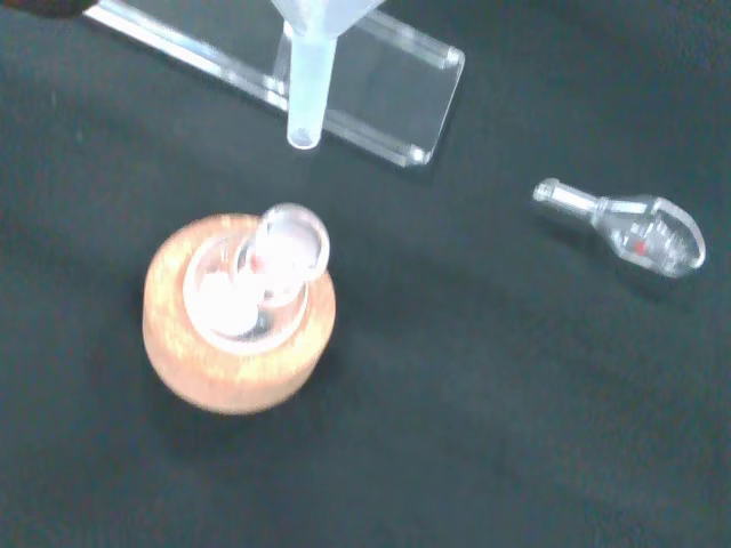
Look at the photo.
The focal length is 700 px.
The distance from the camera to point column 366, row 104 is 41.0cm.
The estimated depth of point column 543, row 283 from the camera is 38.5cm.
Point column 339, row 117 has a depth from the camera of 39.9cm.
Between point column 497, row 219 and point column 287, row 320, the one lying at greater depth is point column 497, row 219.
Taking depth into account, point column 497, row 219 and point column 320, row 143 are 10.9cm apart.
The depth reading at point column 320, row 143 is 38.5cm.
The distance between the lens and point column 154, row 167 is 34.3cm.
